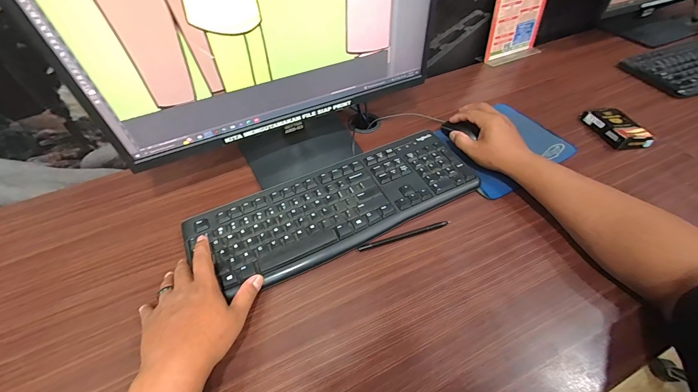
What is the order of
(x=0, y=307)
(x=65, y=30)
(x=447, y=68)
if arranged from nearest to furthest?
(x=65, y=30)
(x=0, y=307)
(x=447, y=68)

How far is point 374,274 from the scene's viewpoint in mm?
414

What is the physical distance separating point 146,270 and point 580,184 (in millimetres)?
603

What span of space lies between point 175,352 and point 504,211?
45.1 centimetres

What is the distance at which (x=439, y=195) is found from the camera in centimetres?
47.7

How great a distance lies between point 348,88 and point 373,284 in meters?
0.32

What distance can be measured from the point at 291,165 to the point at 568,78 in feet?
2.32

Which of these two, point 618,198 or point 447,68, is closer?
point 618,198

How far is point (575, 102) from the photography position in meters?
0.71

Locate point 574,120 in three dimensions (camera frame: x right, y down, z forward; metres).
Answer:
(0.442, -0.148, 0.609)

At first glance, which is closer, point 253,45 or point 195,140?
point 253,45

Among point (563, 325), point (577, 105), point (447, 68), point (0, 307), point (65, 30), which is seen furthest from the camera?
point (447, 68)

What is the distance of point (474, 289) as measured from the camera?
0.40 meters

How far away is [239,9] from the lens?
0.37 metres

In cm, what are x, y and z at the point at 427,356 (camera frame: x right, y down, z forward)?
(8.8, 17.9, 34.8)

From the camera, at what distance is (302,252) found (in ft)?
1.39

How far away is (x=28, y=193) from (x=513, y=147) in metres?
0.81

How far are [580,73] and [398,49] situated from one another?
1.761ft

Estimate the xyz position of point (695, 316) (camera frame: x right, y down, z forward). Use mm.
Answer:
(365, 127, 328)

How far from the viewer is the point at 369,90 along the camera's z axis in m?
0.54

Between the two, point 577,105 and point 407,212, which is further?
point 577,105

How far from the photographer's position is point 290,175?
525 millimetres

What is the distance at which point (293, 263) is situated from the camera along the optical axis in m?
0.42
